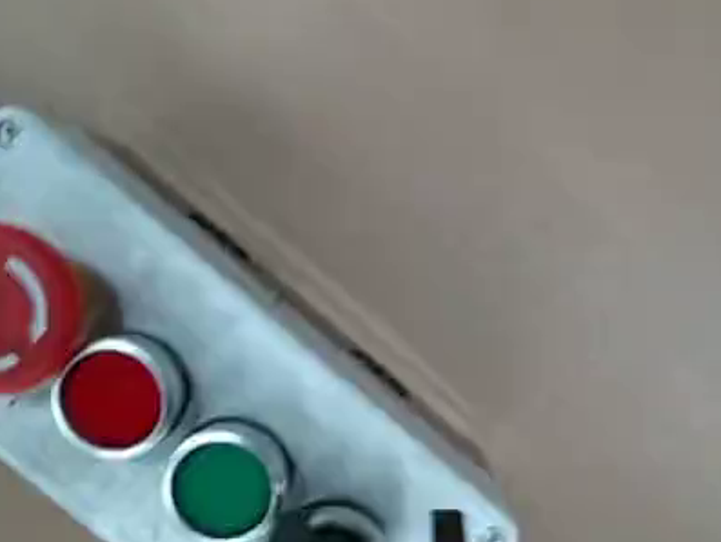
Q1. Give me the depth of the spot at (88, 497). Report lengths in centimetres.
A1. Approximately 17.9 cm.

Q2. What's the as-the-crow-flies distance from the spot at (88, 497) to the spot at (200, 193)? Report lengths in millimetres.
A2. Approximately 105 mm.

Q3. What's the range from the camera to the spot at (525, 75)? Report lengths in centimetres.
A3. Approximately 23.4 cm.

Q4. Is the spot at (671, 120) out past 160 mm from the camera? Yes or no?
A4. Yes.

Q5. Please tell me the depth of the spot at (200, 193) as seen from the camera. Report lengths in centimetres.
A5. Approximately 24.2 cm.

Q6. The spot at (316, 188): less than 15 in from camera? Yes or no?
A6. Yes.

